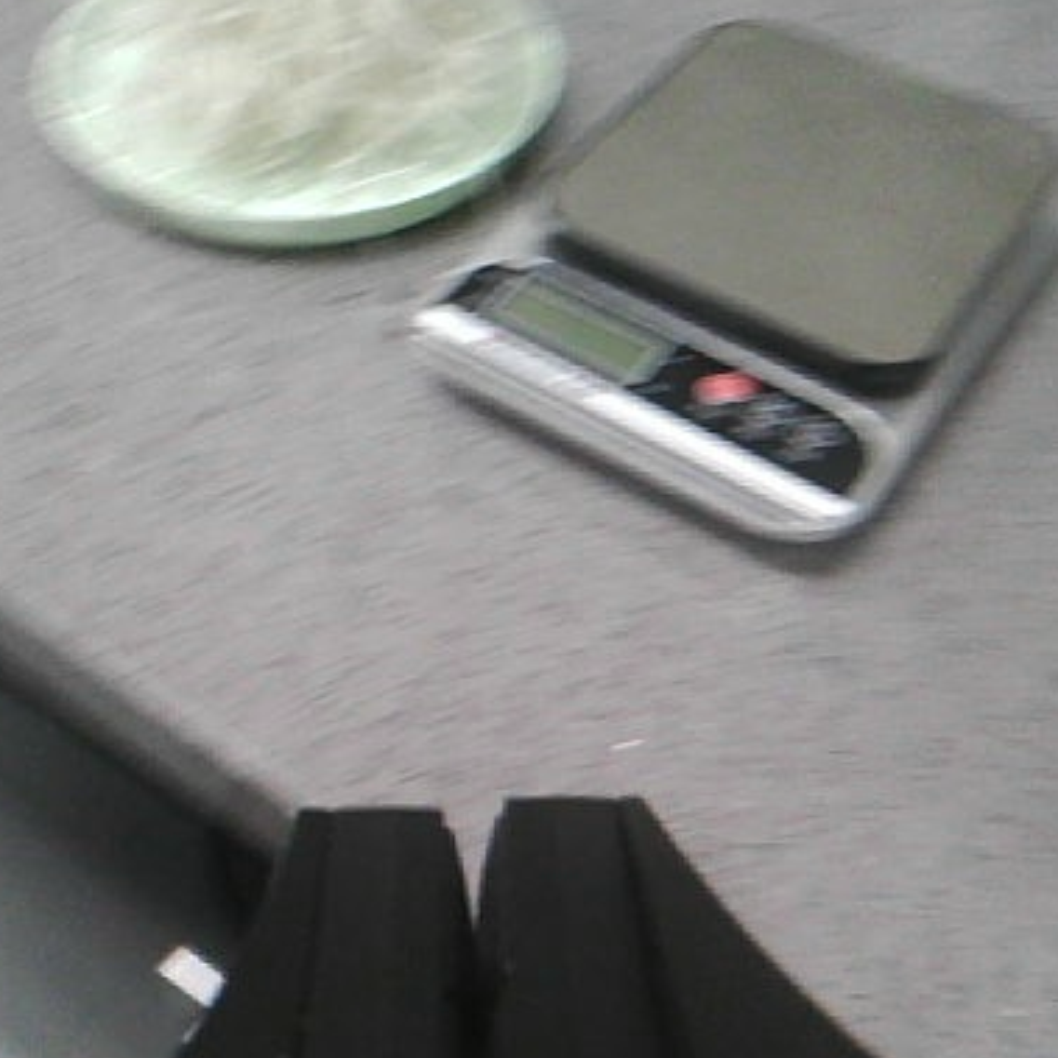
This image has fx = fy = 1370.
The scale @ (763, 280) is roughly 145mm across.
